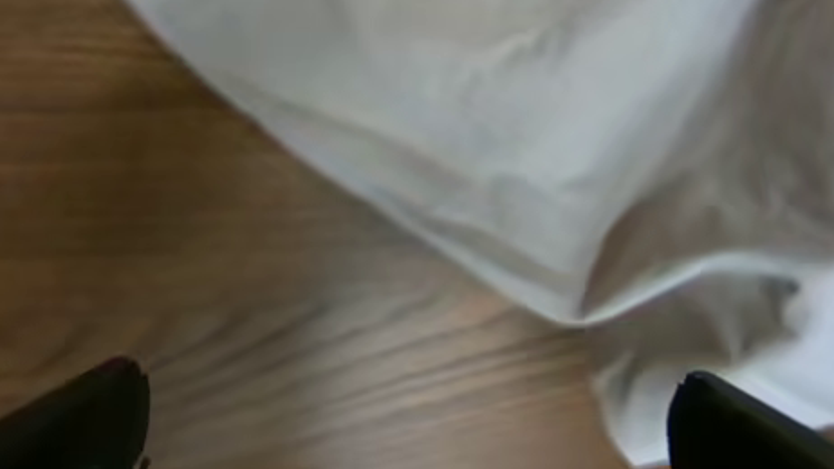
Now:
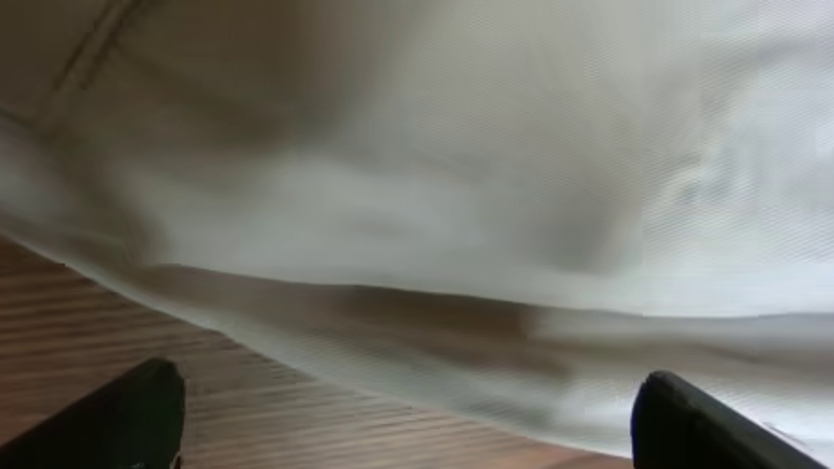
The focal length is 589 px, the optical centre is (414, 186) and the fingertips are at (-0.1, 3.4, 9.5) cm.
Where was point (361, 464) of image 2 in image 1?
[389, 286]
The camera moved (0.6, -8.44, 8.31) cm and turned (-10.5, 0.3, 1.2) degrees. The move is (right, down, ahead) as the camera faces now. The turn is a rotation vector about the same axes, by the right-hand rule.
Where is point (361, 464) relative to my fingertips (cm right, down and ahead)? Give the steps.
Same point in image 1: (389, 286)
Lens distortion: small
Without the rotation = (389, 286) rotated by (10.5, -0.3, -1.2) degrees = (387, 178)
Parallax in y = 178 - 464 = -286 px
Pixels from centre = 178 - 186 = -8 px
Depth = (focal length * move down - pixels from centre * move ahead) / parallax = (589 * (-8.44) - (-8) * 8.31) / (-286) = (-4971.16 - (-66.48)) / (-286) = -4904.68 / (-286) = 17.1 cm
Right of the camera = (x - centre x) * depth / focal length = (361 - 414) * 17.1 / 589 = -1.5 cm
Down from the camera = (y - centre y) * depth / focal length = (464 - 186) * 17.1 / 589 = 8.1 cm
Offset = (right, down, depth) - fingertips = (-1.5, 8.1, 17.1) - (-0.1, 3.4, 9.5) = (-1.4, 4.7, 7.6) cm
Would the fingertips close on that exact spot? no
